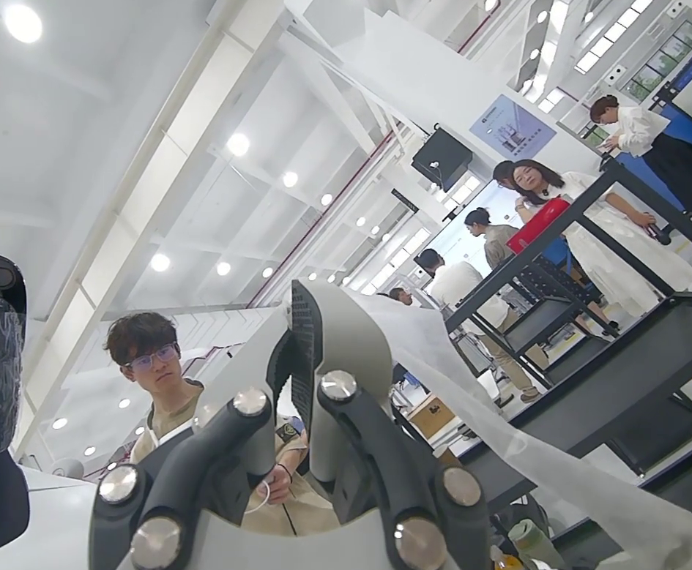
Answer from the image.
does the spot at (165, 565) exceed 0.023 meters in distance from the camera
yes

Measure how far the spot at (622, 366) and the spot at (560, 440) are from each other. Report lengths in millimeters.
I get 225 millimeters.

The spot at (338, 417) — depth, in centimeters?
Maybe 8.0 centimeters.

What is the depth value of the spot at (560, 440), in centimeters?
Close to 73.6 centimeters.

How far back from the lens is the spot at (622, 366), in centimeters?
I'd estimate 79.7 centimeters.

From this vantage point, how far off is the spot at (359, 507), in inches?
Depth: 3.0 inches.

